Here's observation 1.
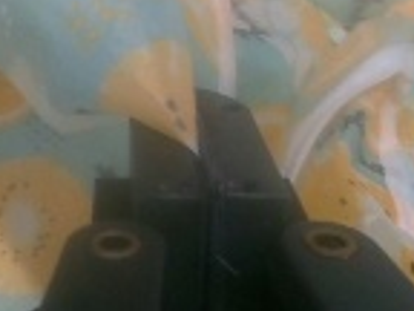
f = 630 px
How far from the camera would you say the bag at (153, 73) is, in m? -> 0.111 m.
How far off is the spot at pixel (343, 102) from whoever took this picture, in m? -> 0.175 m.
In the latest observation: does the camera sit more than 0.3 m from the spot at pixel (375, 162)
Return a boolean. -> False
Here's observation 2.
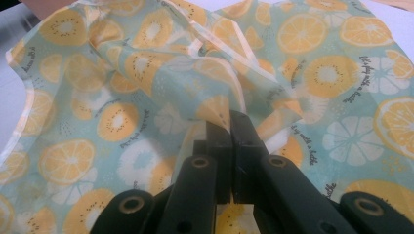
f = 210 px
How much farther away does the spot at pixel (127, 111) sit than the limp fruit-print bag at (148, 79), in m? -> 0.066 m.
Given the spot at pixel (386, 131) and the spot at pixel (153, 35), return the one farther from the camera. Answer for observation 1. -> The spot at pixel (386, 131).
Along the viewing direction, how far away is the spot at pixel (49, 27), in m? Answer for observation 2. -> 0.206 m.
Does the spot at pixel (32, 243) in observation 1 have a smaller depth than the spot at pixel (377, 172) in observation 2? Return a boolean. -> False
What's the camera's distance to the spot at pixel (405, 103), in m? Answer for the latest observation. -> 0.152 m.
